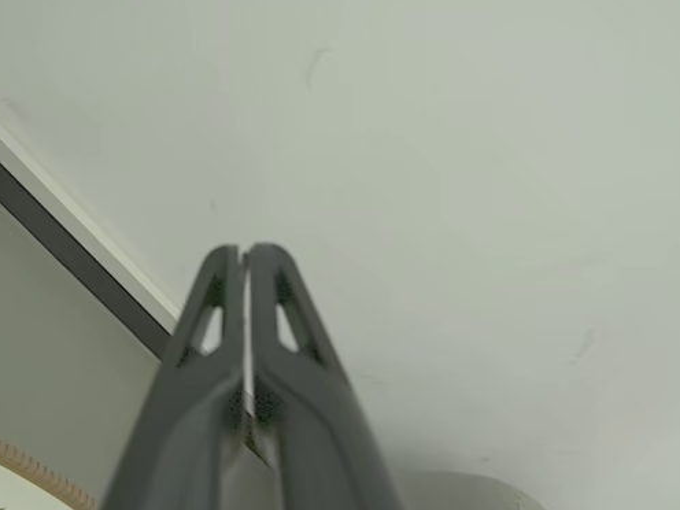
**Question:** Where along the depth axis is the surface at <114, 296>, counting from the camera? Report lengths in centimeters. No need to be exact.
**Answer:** 75 centimeters

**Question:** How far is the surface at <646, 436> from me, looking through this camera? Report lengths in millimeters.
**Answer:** 858 millimeters

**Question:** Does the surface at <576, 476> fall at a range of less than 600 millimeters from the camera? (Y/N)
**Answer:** N

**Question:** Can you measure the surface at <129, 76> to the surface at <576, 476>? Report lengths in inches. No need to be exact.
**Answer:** 29 inches

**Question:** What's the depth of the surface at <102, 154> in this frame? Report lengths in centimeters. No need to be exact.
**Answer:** 64 centimeters

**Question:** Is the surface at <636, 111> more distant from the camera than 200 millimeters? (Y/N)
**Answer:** Y

